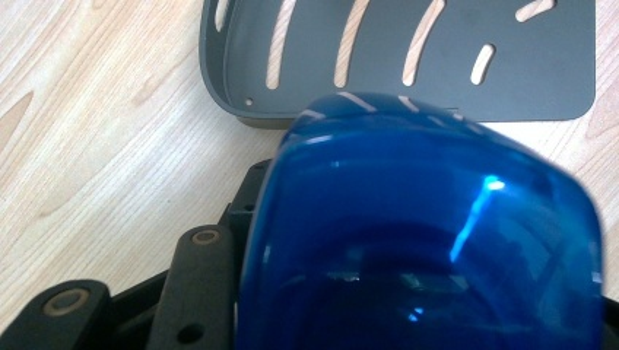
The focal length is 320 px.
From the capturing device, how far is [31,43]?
0.191m

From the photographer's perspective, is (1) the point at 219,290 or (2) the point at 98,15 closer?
(1) the point at 219,290

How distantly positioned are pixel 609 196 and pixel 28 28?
1.202ft

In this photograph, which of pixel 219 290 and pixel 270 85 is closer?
pixel 219 290

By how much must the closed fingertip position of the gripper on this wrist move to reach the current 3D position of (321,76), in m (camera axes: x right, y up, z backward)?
(-0.002, 0.066, -0.075)

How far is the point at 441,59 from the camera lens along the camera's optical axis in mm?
188

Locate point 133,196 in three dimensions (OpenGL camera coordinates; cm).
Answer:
(-10.8, -1.3, -19.3)

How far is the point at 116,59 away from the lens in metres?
0.191

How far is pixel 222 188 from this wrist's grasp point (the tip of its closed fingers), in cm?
10.1

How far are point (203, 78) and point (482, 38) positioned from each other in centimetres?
16.2

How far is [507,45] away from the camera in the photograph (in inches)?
7.38

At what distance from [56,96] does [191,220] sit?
112mm

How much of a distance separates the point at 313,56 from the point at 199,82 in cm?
7.0

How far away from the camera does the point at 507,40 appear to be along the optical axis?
18.7 centimetres

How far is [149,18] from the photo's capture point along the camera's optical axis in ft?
0.623

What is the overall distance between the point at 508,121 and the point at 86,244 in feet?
0.877

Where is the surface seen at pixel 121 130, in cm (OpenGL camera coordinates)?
(-11.4, 2.7, -19.2)

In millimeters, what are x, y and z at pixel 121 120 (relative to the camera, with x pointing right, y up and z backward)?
(-114, 34, -192)

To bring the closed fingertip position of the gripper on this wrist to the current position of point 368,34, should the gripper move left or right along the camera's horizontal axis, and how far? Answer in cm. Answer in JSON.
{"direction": "right", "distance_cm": 2.6}

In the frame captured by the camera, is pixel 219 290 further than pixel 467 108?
No

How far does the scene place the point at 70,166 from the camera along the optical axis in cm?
19.3

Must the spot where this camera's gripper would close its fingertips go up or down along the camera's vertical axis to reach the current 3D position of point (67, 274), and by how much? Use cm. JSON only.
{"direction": "down", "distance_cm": 5.4}

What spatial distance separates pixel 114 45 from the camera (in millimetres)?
190

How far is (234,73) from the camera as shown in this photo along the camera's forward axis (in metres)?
0.188

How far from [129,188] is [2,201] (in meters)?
0.079
